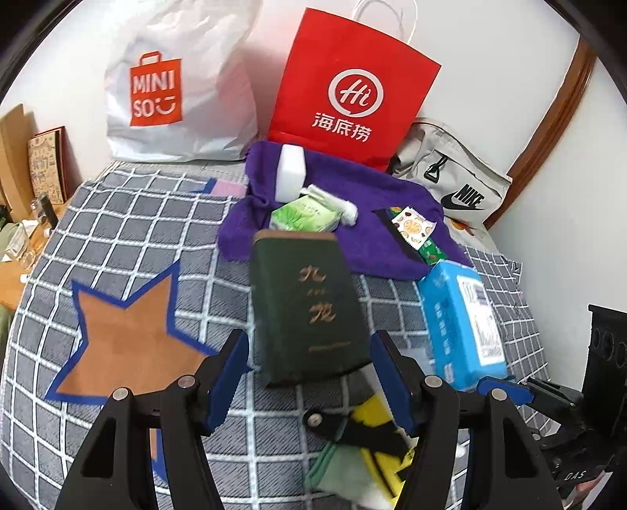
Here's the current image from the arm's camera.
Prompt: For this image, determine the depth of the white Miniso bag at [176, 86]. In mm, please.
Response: 186

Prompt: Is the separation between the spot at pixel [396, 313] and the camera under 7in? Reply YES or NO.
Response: NO.

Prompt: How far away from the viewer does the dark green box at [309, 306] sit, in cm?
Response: 16.9

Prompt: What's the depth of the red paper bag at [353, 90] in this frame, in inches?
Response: 11.2

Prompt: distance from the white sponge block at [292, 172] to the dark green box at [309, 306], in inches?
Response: 7.1

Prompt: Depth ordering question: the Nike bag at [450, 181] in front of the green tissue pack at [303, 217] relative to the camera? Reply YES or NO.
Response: NO.

